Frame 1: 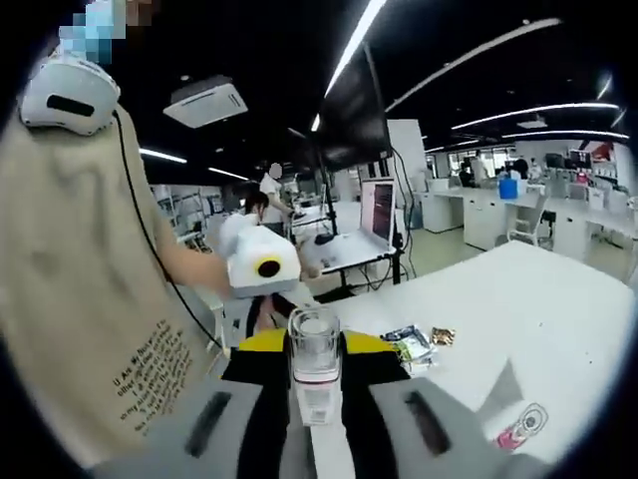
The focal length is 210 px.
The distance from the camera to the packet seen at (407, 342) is 42.6 centimeters.
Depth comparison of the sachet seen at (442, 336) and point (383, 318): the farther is point (383, 318).
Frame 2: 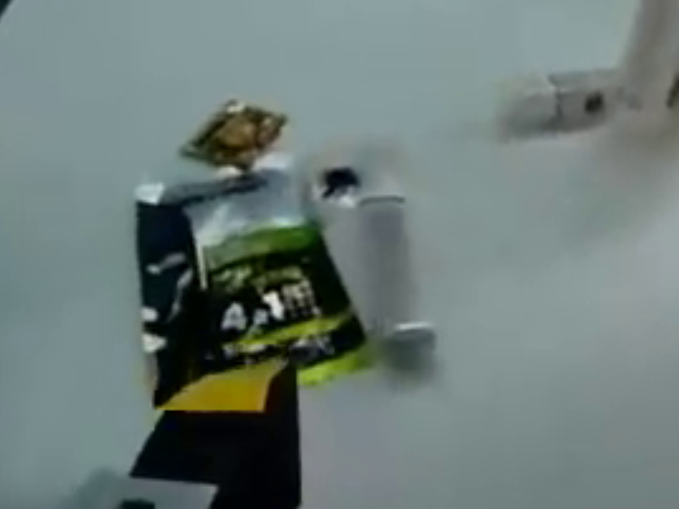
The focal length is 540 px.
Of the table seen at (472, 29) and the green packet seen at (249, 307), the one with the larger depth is the table.
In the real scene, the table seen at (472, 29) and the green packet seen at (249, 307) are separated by 34.0 centimeters, point to point.
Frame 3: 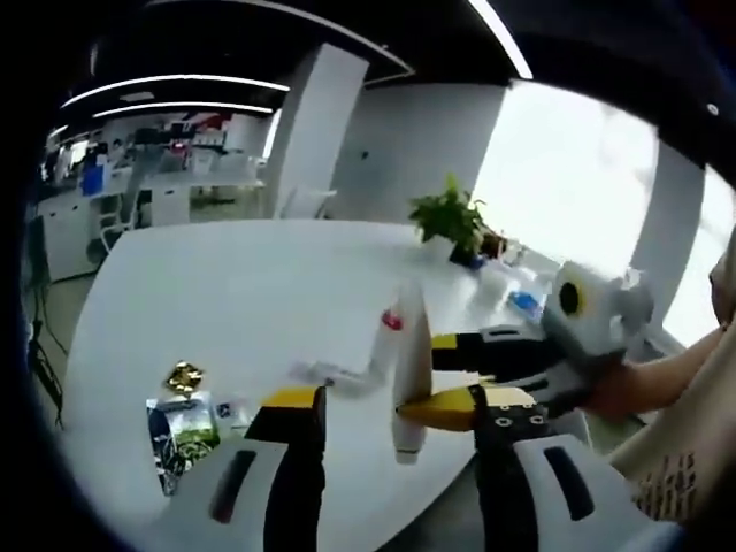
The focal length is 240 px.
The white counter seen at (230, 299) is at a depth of 46.7 centimeters.
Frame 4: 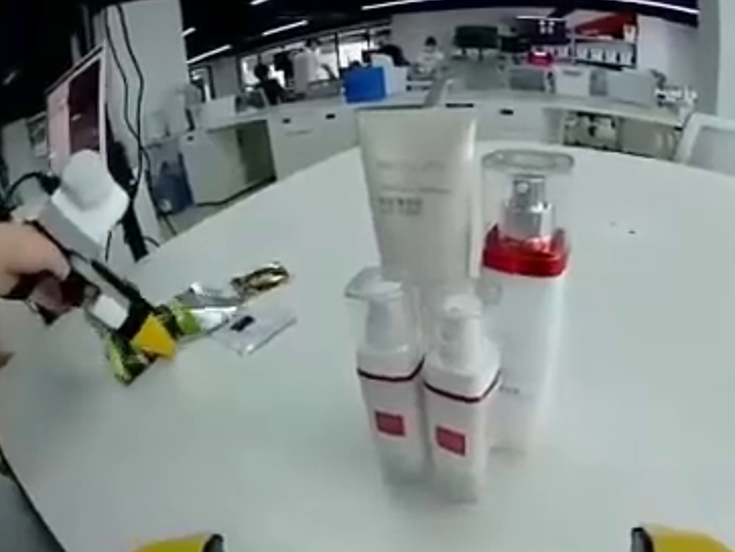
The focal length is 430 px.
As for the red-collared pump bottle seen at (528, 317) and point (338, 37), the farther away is point (338, 37).
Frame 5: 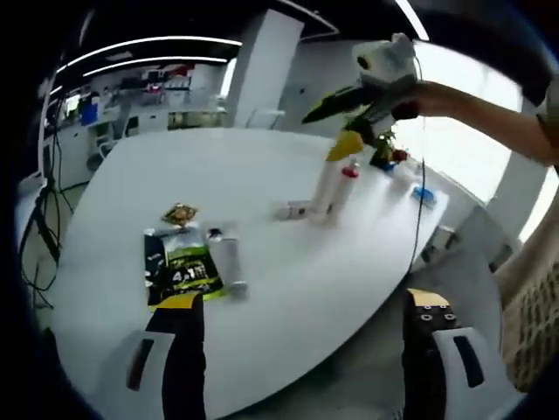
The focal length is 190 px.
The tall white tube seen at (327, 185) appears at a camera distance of 36.2 centimeters.
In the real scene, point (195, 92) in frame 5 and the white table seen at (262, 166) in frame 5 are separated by 275.9 centimeters, point to point.
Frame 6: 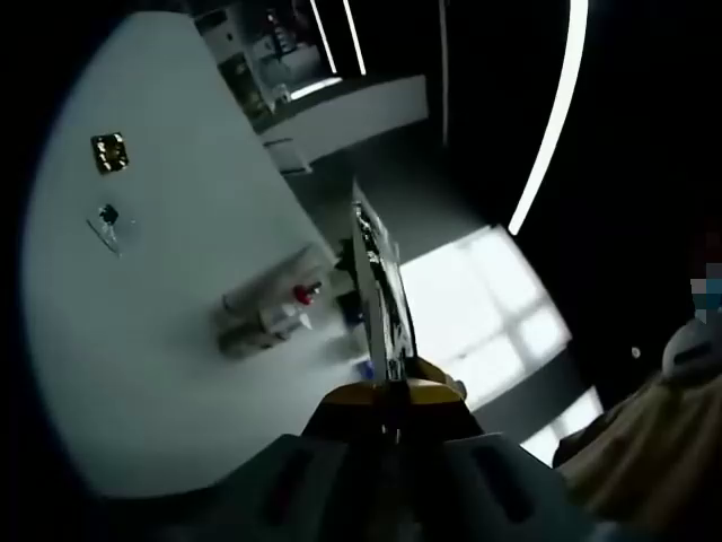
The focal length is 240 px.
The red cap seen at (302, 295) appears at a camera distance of 32.7 centimeters.
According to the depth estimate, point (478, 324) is 235.6 centimeters from the camera.
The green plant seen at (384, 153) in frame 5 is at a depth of 102.4 centimeters.
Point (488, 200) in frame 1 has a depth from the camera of 197.1 centimeters.
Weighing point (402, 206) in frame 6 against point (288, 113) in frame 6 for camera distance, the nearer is point (288, 113) in frame 6.
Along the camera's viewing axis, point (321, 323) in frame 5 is 22.3 centimeters out.
